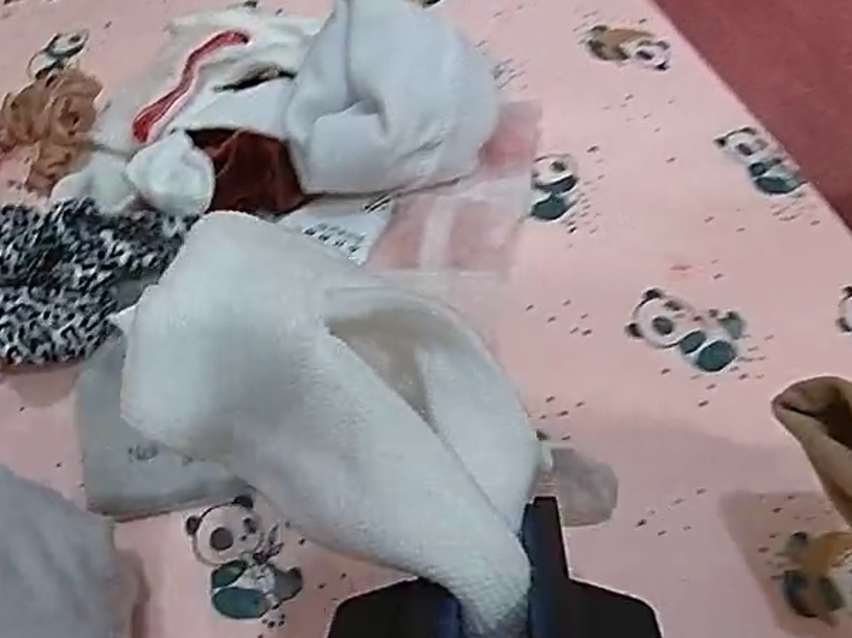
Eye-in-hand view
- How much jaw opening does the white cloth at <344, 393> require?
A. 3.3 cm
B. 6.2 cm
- A
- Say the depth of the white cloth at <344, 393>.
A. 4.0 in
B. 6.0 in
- A
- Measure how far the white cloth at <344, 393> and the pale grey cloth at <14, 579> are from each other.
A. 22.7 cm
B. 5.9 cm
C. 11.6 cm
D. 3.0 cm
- C
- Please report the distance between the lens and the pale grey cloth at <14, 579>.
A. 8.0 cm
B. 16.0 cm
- B
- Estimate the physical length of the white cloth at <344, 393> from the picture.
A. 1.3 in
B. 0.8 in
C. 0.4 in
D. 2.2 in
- D
